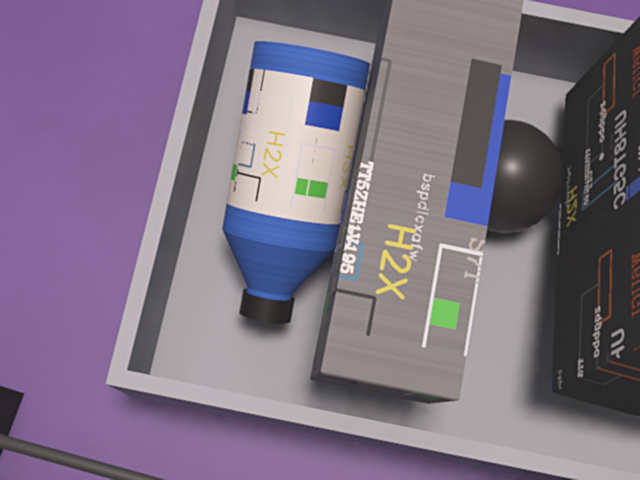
Query: Would you say the box at (419,200) sits under 20 cm away from the camera?
Result: no
Query: Would you say the bottle at (291,170) sits under 20 cm away from the camera?
Result: no
Query: Would you say the spot at (374,99) sits under 29 cm away from the camera?
Result: no
